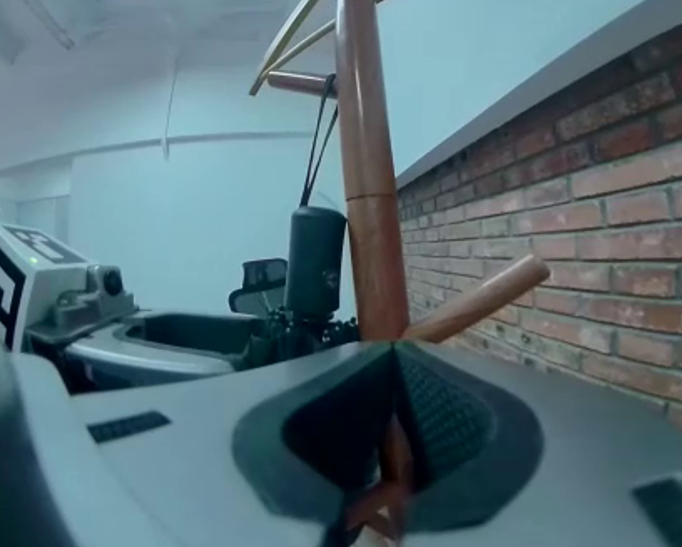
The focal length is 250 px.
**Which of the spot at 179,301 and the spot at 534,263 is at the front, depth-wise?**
spot at 534,263

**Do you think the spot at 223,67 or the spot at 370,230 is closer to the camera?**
spot at 370,230

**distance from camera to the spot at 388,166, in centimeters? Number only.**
13.8

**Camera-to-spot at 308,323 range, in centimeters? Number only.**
14.5

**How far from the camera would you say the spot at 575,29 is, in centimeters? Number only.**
13.3

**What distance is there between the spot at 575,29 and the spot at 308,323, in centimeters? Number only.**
44.5

